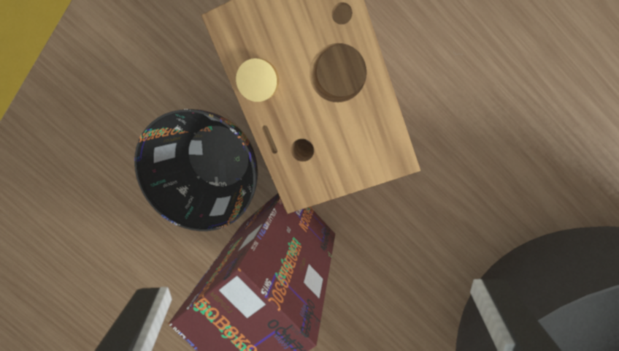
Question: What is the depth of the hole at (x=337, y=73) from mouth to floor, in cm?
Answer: about 4 cm

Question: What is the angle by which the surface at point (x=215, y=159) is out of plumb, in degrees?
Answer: about 90°

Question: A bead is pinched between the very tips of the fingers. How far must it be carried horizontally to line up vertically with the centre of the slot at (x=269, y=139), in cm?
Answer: about 5 cm

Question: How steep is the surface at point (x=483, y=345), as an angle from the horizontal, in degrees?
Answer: about 89°

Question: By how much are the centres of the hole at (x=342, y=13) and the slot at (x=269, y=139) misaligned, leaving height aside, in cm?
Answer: about 9 cm

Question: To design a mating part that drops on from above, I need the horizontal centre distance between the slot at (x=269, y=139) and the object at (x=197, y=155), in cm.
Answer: about 7 cm

